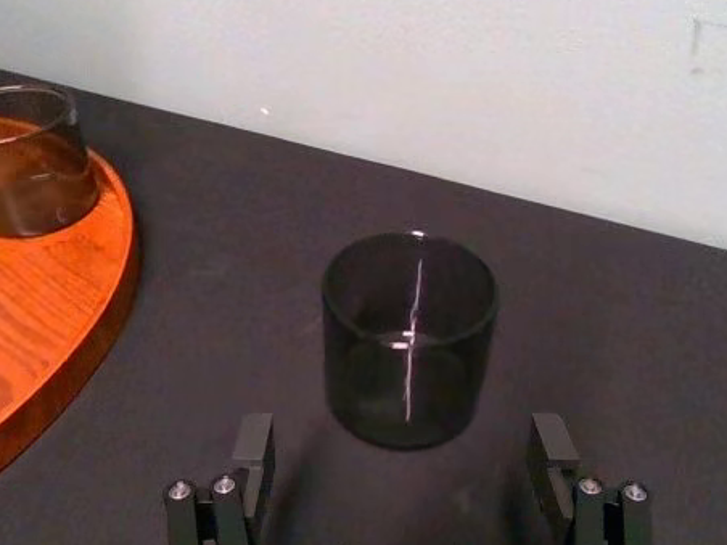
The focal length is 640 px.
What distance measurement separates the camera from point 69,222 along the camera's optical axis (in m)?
0.355

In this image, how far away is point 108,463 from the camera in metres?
0.248

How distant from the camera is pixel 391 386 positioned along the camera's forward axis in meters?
0.228

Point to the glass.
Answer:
(409, 338)

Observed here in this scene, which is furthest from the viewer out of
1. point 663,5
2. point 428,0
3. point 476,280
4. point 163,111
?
point 163,111

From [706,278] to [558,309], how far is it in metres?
0.092

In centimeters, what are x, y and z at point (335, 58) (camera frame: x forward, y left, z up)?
(40.4, 1.8, 13.8)

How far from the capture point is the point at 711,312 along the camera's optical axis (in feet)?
1.047

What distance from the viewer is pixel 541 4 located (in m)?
0.332

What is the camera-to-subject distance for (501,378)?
11.15 inches

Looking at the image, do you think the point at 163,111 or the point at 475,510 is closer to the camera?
the point at 475,510

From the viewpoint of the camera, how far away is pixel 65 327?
0.298 meters

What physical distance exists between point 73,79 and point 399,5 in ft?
0.993

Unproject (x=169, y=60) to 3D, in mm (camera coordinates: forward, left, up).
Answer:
(464, 143, 157)

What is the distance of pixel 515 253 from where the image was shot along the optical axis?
35.5 cm

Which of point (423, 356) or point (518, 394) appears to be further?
point (518, 394)

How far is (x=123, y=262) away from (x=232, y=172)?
4.96 inches

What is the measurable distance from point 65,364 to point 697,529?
0.251 metres
